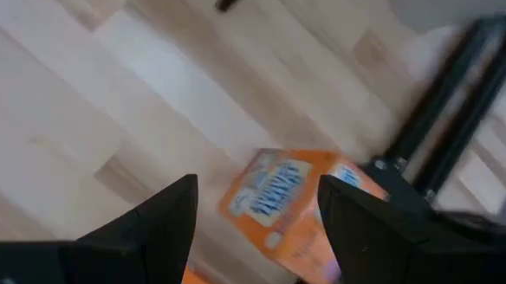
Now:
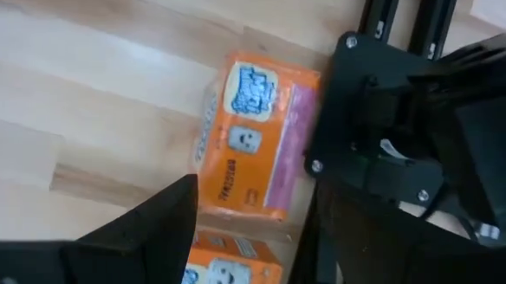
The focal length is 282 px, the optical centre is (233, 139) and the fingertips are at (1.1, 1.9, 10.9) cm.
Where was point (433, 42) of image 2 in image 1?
[431, 189]
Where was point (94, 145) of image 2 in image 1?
[151, 154]
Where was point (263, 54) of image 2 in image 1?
[311, 144]
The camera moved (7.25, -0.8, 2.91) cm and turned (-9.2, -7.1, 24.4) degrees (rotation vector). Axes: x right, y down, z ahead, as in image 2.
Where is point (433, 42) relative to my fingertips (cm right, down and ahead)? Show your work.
In image 1: (431, 189)
Lens distortion: small
Corrected for the turn = (431, 189) rotated by (9.2, 7.1, -24.4) degrees = (483, 44)
Disparity in x = 483 - 433 = 50 px
Pixels from centre = 483 - 233 = 250 px
Depth = (focal length × move right - pixels from centre × move ahead) / disparity = (282 × 7.25 - 250 × 2.91) / 50 = (2044.5 - 727.5) / 50 = 1317 / 50 = 26.3 cm
Right of the camera ≈ 19.0 cm
Down from the camera ≈ -9.1 cm
Offset = (right, down, depth) - fingertips = (19.0, -9.1, 26.3) - (1.1, 1.9, 10.9) = (17.9, -11.0, 15.4) cm
Would the fingertips close on that exact spot? no
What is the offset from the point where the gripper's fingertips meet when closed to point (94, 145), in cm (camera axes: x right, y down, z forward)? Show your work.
In image 1: (151, 154)
Lens distortion: small
Corrected for the turn = (151, 154) rotated by (9.2, 7.1, -24.4) degrees = (191, 135)
Disparity in x = 191 - 94 = 97 px
Pixels from centre = 191 - 233 = -42 px
Depth = (focal length × move right - pixels from centre × move ahead) / disparity = (282 × 7.25 - (-42) × 2.91) / 97 = (2044.5 - (-122.22)) / 97 = 2166.72 / 97 = 22.3 cm
Right of the camera = (x - centre x) × depth / focal length = (94 - 233) × 22.3 / 282 = -11.0 cm
Down from the camera = (y - centre y) × depth / focal length = (145 - 139) × 22.3 / 282 = 0.5 cm
Offset = (right, down, depth) - fingertips = (-11.0, 0.5, 22.3) - (1.1, 1.9, 10.9) = (-12.1, -1.4, 11.4) cm
Would the fingertips close on that exact spot? no
